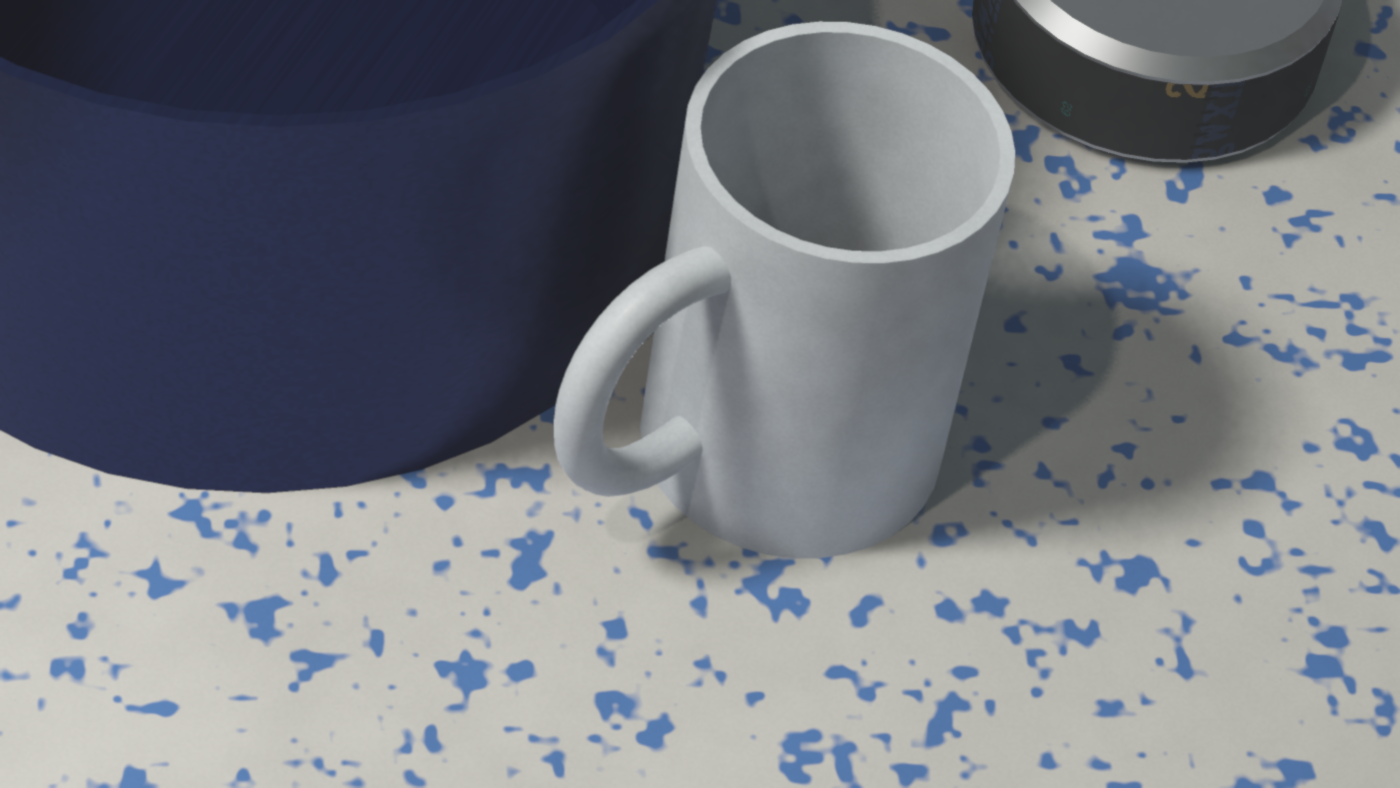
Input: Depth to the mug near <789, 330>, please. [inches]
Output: 29.3 inches
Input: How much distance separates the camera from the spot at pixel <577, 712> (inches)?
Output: 30.2 inches
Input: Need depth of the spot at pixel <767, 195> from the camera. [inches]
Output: 31.6 inches
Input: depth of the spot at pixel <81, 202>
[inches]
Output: 28.6 inches
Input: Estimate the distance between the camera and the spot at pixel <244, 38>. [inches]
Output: 34.4 inches
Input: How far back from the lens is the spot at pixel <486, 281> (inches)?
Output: 30.0 inches
